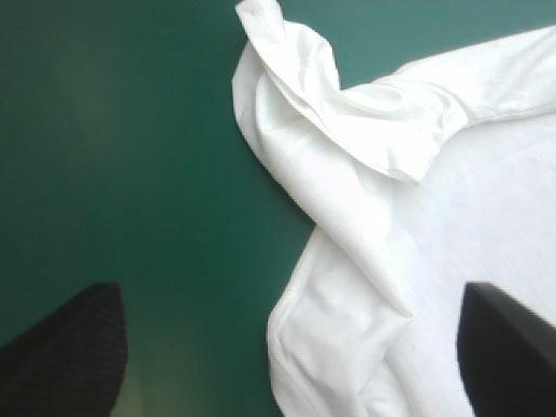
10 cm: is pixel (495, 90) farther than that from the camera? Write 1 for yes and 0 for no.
1
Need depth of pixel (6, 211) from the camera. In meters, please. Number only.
0.375
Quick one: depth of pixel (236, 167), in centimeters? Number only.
36.8
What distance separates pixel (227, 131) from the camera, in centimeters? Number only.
37.3
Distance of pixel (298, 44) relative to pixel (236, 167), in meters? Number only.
0.097
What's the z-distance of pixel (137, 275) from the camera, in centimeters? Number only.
36.1
